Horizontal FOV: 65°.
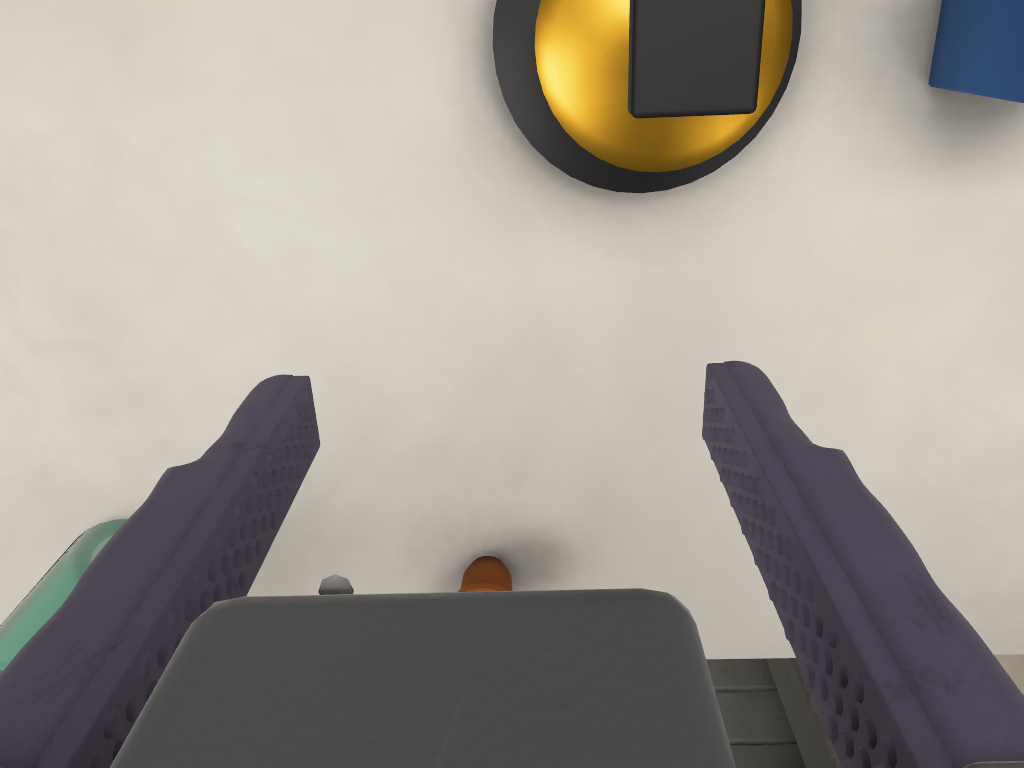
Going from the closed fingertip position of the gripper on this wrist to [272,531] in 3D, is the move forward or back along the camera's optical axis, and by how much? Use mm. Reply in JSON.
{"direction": "back", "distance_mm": 28}

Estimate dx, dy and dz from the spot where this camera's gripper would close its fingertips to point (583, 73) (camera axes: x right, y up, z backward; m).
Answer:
(0.026, 0.114, -0.115)

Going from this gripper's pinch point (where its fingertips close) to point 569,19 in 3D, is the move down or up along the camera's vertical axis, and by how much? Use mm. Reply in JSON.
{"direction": "up", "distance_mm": 130}

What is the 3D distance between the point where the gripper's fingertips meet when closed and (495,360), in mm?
241

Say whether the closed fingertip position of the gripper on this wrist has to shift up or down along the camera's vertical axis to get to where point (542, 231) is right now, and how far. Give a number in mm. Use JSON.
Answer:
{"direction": "up", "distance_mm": 77}

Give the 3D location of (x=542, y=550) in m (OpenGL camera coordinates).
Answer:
(0.017, -0.095, -0.457)

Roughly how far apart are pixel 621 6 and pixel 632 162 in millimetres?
53

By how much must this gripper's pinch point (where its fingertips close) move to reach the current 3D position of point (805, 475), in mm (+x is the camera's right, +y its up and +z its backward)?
(45, -9, 48)

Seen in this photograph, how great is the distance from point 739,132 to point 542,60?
7.6 centimetres

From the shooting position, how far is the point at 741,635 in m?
0.479

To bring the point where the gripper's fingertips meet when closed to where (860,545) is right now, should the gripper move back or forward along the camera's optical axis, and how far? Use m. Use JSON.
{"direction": "back", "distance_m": 0.065}

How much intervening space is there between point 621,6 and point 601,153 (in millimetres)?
50

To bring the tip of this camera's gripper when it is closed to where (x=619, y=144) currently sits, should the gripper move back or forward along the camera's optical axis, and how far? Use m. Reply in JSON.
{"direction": "forward", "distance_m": 0.125}

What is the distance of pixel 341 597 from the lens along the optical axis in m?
0.050

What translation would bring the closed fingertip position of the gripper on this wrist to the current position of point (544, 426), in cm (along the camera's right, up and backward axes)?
(1.8, -1.8, -25.5)

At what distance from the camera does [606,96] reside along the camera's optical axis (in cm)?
28.7

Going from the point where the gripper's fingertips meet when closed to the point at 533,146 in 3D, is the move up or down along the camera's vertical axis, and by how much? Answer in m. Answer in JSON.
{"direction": "up", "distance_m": 0.106}

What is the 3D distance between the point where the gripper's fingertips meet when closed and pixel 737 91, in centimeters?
12.3

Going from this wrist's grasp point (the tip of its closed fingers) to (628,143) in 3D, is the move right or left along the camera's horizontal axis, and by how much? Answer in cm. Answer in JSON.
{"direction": "right", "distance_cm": 4.3}

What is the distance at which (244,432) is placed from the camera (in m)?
0.142
